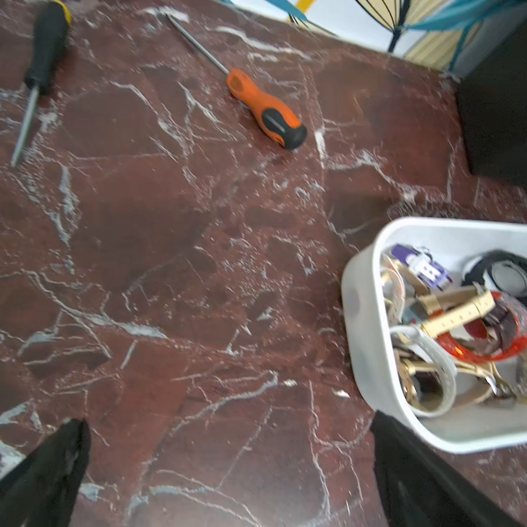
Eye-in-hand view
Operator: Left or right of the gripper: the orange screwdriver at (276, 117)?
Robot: Right, I think.
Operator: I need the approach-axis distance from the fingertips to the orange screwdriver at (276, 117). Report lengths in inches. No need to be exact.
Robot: Still 10 in.
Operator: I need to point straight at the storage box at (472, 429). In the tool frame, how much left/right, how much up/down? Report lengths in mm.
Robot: Move the gripper 186 mm right and 121 mm down.
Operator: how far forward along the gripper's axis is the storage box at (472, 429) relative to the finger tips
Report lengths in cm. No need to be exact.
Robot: 8 cm.
